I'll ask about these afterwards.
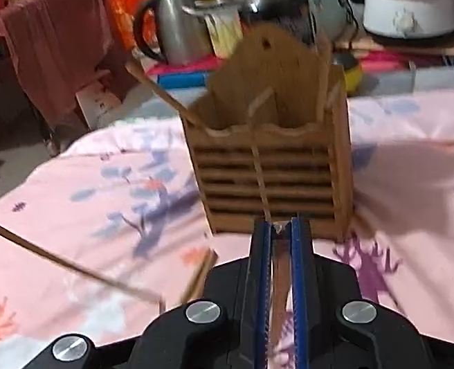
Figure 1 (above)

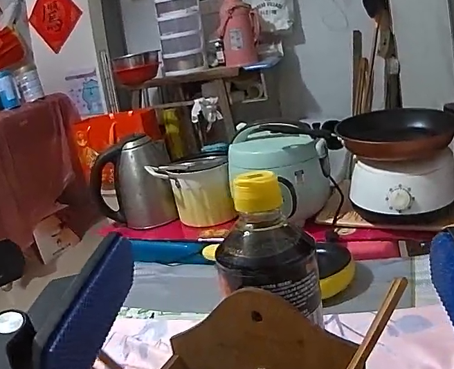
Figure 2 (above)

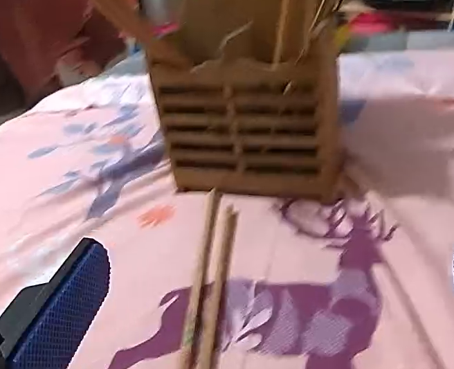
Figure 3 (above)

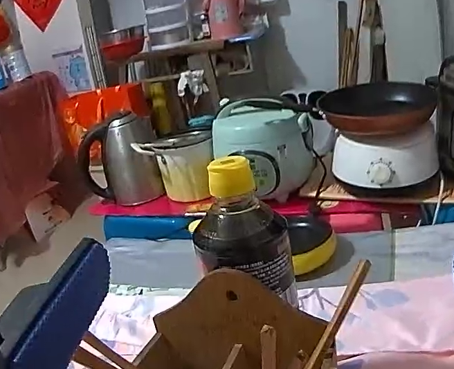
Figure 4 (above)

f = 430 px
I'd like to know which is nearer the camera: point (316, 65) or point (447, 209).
point (447, 209)
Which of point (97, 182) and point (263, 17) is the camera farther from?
point (263, 17)
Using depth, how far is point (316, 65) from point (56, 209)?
162.0 centimetres
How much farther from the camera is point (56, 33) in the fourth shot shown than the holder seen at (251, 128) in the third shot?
191.5 centimetres
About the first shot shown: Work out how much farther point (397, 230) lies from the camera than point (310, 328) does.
29.2 centimetres
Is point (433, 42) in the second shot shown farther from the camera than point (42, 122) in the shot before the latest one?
yes
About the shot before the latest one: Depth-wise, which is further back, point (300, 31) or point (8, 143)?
point (8, 143)
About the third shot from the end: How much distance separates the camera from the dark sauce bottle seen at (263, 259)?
29.0 centimetres
